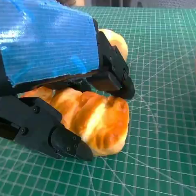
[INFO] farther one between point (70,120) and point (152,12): point (152,12)
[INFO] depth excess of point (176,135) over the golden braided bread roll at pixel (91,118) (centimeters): 3.3
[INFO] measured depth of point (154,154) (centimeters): 14.9
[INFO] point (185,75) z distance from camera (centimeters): 21.8
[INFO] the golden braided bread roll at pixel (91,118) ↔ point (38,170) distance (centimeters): 7.4
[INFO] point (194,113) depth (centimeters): 17.6
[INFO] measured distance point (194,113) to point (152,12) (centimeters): 28.0
